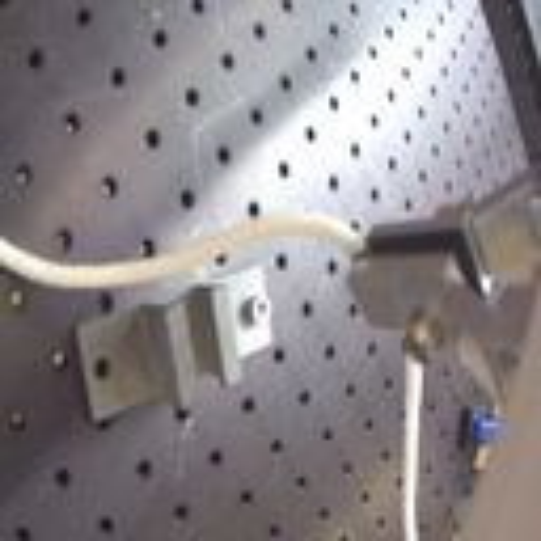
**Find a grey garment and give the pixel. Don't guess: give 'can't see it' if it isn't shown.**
can't see it

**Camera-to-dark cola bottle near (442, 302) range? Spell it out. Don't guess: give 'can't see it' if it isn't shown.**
can't see it

